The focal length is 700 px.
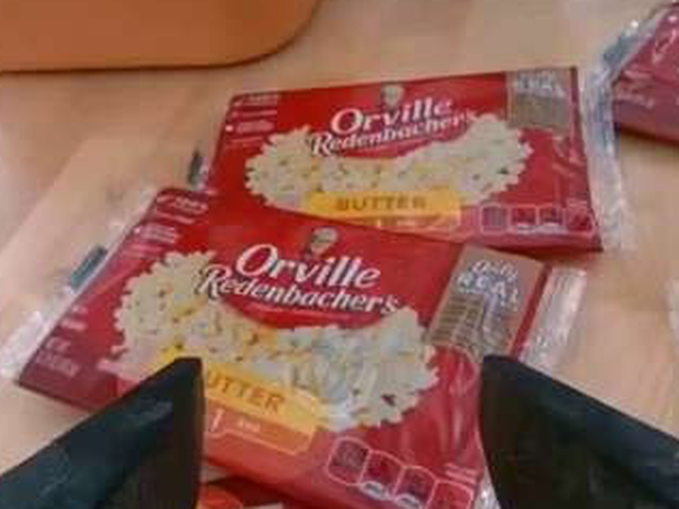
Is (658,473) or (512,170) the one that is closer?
(658,473)

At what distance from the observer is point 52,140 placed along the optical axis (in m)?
0.382

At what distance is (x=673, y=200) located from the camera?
0.273 metres

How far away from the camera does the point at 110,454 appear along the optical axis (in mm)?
70

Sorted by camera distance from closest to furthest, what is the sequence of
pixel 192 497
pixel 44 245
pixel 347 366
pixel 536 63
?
pixel 192 497, pixel 347 366, pixel 44 245, pixel 536 63

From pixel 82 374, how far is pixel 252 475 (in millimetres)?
74

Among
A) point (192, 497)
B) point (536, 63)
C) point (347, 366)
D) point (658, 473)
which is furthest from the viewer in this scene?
point (536, 63)

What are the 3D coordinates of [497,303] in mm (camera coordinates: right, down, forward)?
(52, 16, 235)

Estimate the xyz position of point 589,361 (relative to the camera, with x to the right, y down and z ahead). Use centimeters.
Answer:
(8.0, 3.5, 23.0)

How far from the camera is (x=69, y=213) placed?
332 mm

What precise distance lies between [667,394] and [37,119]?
1.159 ft

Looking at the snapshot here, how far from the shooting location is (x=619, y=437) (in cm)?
7.8

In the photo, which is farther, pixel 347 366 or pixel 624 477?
pixel 347 366

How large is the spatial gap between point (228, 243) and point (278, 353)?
5.8 centimetres

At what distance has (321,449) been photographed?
0.664 feet

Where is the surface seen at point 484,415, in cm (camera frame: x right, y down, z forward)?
(2.2, 2.5, 10.9)

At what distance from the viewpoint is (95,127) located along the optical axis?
1.254 feet

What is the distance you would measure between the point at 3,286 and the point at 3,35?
193 millimetres

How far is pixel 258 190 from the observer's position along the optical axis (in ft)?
0.970

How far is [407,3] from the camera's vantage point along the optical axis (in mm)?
416

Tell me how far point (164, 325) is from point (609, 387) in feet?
0.484

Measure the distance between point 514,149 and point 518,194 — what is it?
25 millimetres

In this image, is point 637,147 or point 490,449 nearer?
point 490,449
